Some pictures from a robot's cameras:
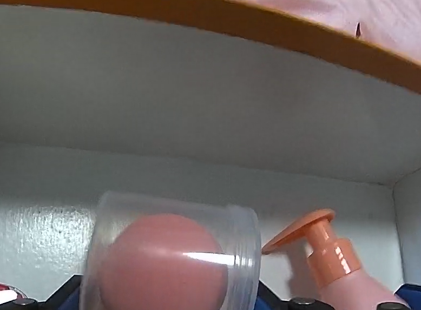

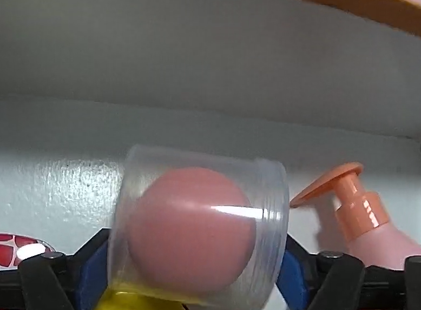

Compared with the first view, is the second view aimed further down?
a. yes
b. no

a

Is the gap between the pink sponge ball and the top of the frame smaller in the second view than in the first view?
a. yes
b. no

a

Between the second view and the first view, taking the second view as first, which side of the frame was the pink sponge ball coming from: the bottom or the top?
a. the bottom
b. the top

b

